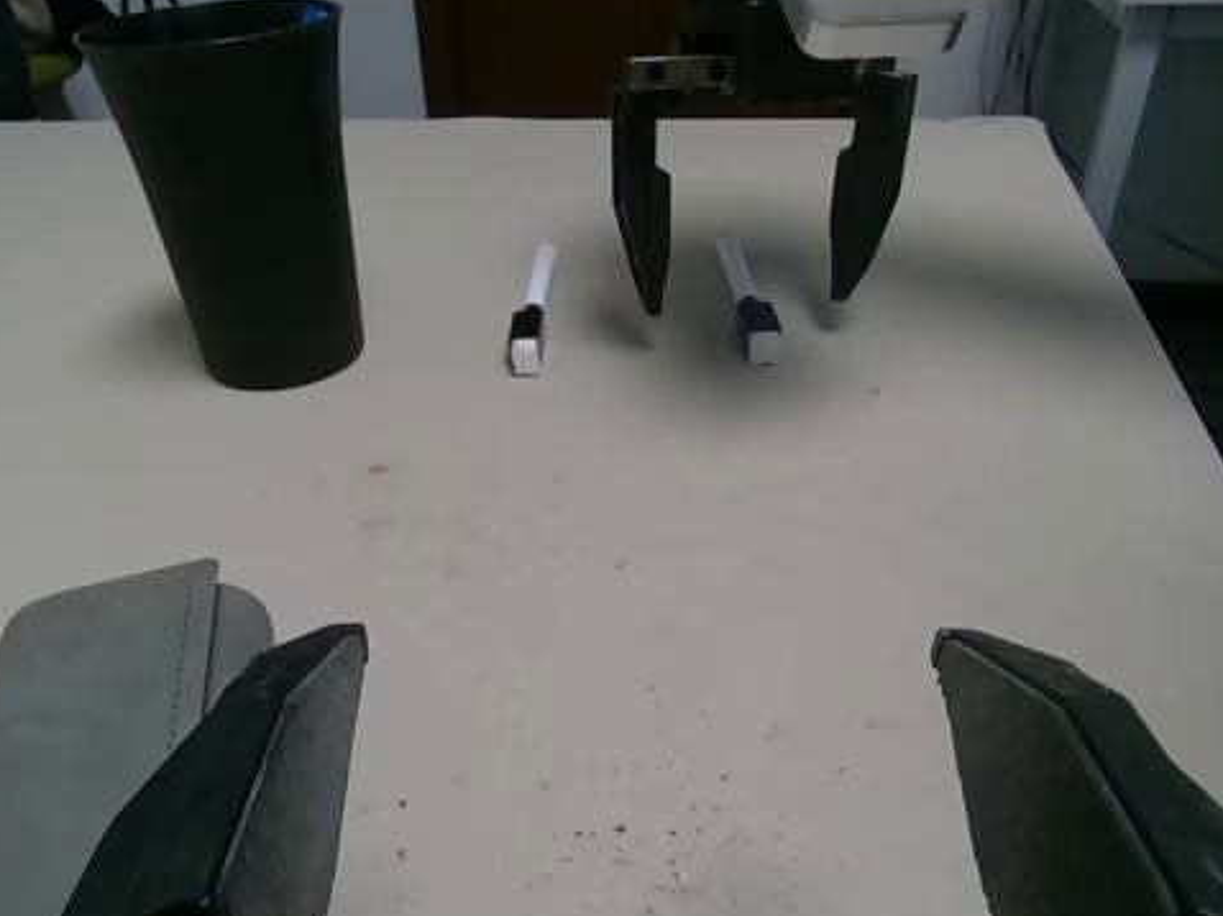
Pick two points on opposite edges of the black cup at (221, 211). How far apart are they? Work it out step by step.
Physical size ≈ 13.1 cm
Endpoints: (206, 5), (234, 385)
Size in pixels = √((234 − 206)² + (385 − 5)²) = 381 px
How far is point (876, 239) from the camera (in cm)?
34.5
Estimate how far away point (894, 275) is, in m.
0.400
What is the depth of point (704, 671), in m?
0.230
